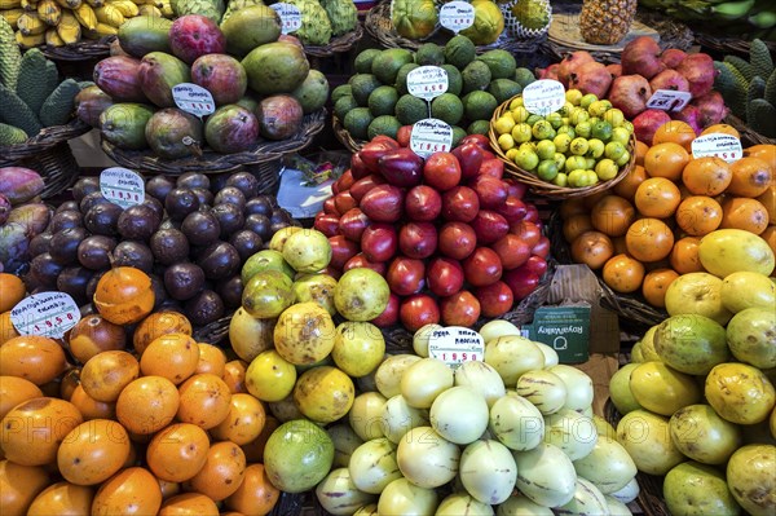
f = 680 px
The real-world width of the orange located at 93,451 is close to 62 millimeters.
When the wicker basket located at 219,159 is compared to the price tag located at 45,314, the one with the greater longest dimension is the wicker basket.
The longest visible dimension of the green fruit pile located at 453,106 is 373 millimeters.
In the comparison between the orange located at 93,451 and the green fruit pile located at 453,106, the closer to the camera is the orange.
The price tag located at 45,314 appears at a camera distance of 858 millimeters.
